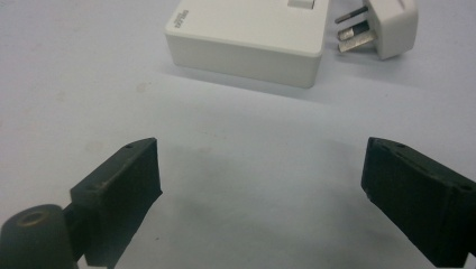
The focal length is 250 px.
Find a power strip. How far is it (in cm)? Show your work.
Location: (248, 38)
Edges: (168, 43), (322, 43)
Size in pixels = 322 - 168 = 154 px
True size ~ 8.3 cm
Depth = focal length * true size / size in pixels = 250 * 8.3 / 154 = 13.5 cm
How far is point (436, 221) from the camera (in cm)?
6.4
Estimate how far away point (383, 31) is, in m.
0.124
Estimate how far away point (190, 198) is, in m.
0.111
